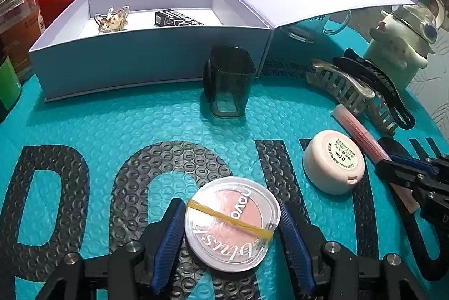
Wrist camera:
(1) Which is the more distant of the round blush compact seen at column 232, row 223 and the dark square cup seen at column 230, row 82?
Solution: I'd go with the dark square cup.
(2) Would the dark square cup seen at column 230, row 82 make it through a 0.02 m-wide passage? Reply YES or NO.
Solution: NO
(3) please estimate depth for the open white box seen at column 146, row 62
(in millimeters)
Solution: Approximately 168 mm.
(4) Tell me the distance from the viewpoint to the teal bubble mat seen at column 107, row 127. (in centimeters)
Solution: Depth: 15.2 cm.
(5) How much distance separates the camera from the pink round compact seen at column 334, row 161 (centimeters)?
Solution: I'd say 14.1 cm.
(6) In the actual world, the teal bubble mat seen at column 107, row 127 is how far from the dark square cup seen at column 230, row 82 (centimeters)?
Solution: Roughly 10.1 cm in a straight line.
